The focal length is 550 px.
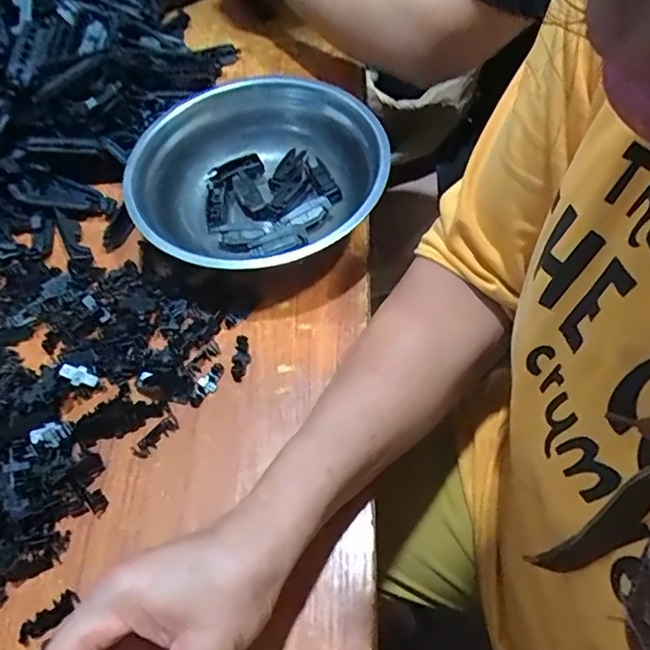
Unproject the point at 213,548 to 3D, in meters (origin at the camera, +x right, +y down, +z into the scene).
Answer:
(-0.054, 0.108, 0.267)

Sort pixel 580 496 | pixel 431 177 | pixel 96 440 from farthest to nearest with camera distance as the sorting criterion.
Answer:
pixel 431 177, pixel 96 440, pixel 580 496

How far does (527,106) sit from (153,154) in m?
0.311

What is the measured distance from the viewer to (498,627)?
377 millimetres

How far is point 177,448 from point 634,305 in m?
0.289

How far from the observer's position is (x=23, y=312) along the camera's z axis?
1.449 ft

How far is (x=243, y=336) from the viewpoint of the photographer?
413 mm

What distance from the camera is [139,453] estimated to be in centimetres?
37.6

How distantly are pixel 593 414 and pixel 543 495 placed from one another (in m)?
0.058

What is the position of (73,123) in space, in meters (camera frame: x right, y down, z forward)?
(-0.225, -0.181, 0.496)

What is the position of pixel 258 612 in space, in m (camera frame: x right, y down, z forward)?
(-0.032, 0.137, 0.264)

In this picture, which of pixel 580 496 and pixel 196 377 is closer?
pixel 580 496

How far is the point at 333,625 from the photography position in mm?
317

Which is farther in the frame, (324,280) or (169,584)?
(324,280)

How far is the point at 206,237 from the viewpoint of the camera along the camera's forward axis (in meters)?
0.471

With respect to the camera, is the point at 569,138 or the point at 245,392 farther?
the point at 245,392

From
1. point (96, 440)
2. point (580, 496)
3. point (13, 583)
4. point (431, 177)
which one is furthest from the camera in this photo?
point (431, 177)

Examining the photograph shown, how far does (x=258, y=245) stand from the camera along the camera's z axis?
0.448 meters

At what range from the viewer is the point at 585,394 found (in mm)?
251

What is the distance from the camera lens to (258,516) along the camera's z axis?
0.920ft

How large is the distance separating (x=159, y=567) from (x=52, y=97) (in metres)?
0.423

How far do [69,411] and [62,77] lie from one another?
0.304 m

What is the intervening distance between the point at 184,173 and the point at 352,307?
0.644ft
